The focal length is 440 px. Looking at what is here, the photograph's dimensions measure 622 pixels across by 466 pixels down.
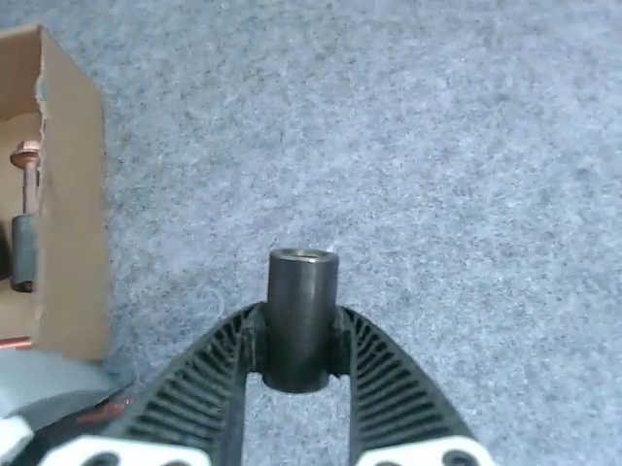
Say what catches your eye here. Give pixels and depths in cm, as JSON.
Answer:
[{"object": "sleeve", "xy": [301, 291], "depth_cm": 11.0}]

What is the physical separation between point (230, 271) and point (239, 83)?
10.5 cm

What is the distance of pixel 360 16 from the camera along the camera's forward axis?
0.247 m

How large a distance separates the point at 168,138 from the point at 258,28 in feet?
0.270

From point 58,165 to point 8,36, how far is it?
0.067 m

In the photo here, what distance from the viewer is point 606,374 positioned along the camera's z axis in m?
0.178

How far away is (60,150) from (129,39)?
0.335 ft

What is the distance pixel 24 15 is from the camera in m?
0.272

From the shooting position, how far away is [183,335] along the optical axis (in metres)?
0.198

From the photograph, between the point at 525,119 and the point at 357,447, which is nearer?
the point at 357,447

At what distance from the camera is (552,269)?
0.193m

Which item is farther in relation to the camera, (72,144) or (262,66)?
(262,66)

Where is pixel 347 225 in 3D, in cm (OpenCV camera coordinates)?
(1.2, -0.4, 20.8)

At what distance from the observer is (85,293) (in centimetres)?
18.7

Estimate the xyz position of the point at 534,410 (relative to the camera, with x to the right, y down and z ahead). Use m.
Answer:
(0.084, 0.071, 0.176)

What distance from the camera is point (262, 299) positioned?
0.201 meters

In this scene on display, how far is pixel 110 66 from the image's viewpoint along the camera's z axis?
25.2 cm

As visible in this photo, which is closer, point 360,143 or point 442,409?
point 442,409
